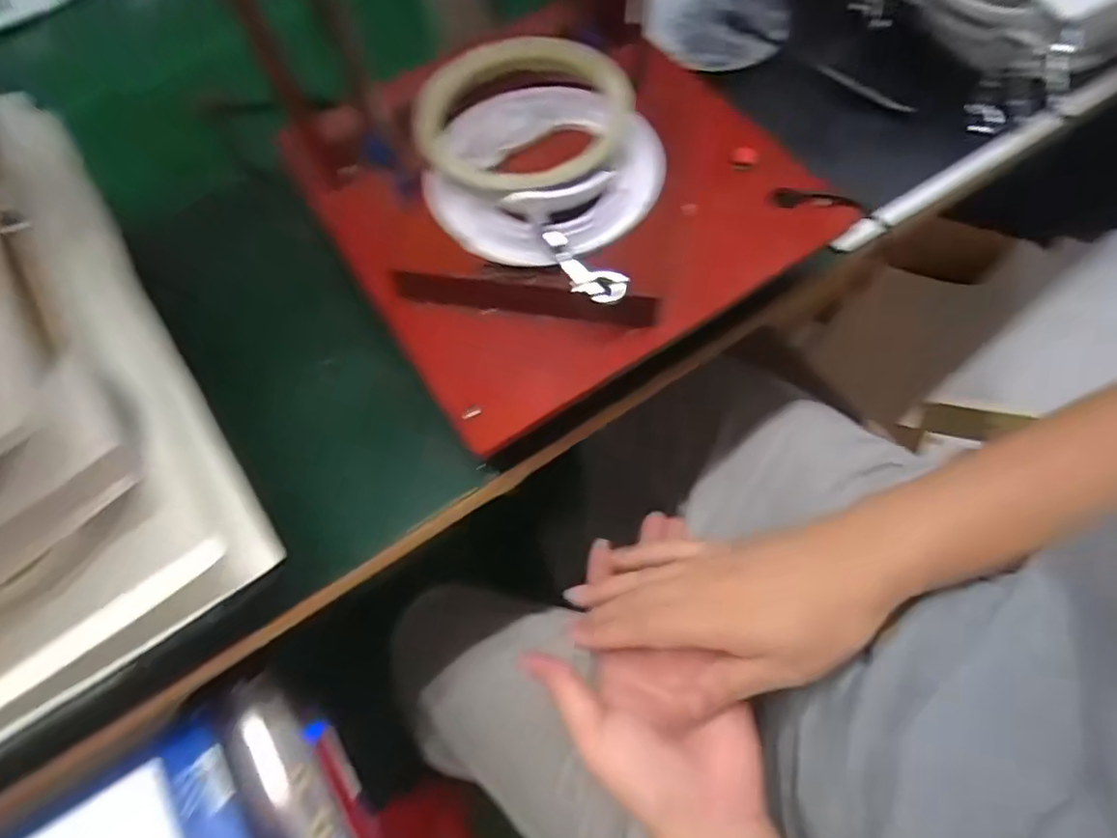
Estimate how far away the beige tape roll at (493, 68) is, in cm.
36.8
